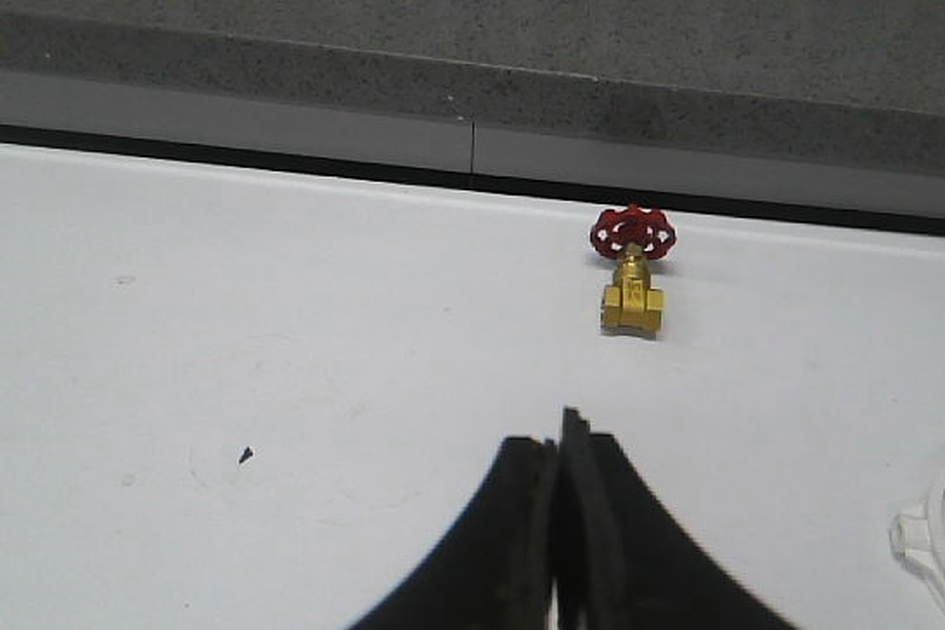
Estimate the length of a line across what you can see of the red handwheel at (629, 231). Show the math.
Physical size ≈ 5.0 cm
Edge pixels: (592, 231), (674, 231)
Apparent size = 674 - 592 = 82 px
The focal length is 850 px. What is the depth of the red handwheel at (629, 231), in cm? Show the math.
Depth = focal length × physical size / apparent size = 850 × 5.0 / 82 = 51.8 cm
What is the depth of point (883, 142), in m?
0.52
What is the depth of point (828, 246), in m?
0.56
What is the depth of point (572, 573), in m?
0.10
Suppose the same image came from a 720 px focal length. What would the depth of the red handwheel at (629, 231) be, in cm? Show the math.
Depth = focal length × physical size / apparent size = 720 × 5.0 / 82 = 43.9 cm
